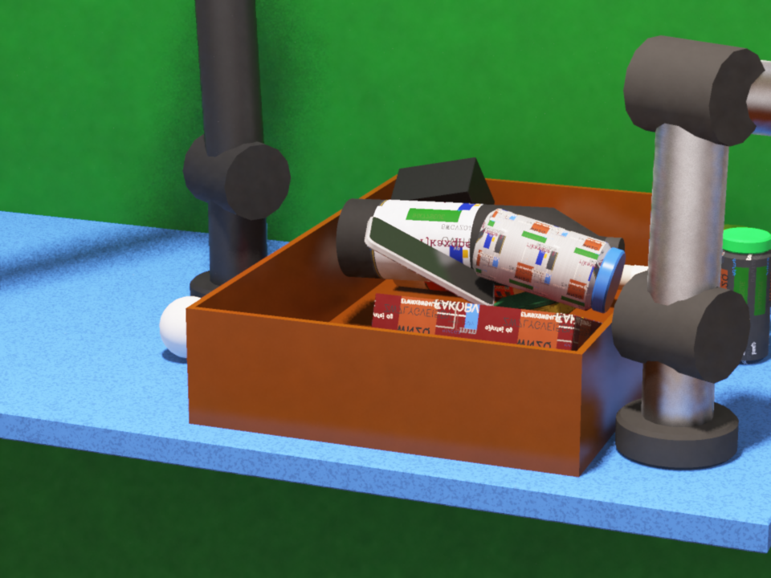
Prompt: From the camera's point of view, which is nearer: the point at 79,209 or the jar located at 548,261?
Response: the jar located at 548,261

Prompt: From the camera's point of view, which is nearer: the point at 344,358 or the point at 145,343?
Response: the point at 344,358

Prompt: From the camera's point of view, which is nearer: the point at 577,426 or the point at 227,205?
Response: the point at 577,426

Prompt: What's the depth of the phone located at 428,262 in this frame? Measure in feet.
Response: ~7.2 feet

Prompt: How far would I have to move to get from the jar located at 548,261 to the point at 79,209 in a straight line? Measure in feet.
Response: ~2.9 feet

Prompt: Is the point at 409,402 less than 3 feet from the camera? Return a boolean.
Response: false

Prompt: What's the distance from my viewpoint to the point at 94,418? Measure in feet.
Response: ~6.9 feet

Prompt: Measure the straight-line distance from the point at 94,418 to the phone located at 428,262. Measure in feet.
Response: ~1.2 feet

